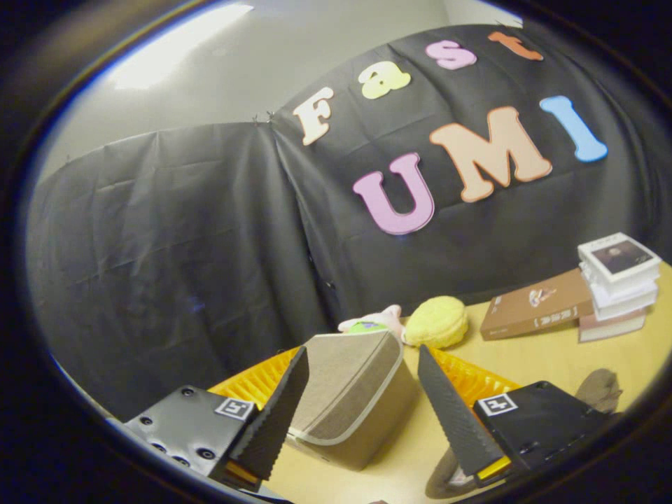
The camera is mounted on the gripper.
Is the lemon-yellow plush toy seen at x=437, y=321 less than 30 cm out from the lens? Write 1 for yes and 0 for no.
0
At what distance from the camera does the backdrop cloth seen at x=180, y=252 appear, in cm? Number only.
75.3
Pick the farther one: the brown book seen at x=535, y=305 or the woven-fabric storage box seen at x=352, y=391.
brown book
